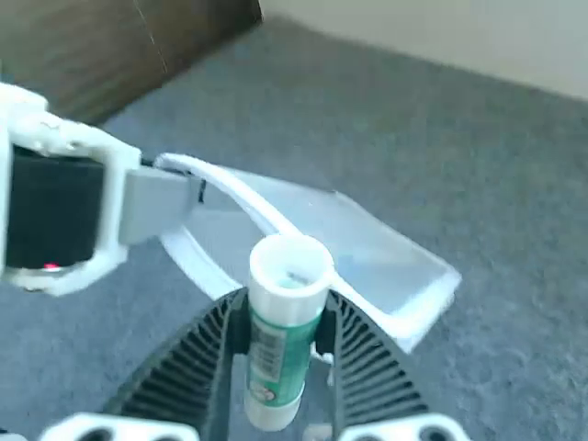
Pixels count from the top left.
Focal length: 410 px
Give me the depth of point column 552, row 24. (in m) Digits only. 0.419
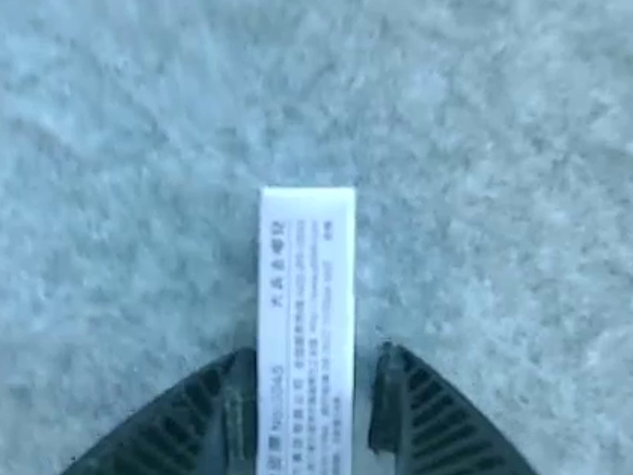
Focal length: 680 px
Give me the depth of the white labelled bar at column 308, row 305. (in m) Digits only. 0.112
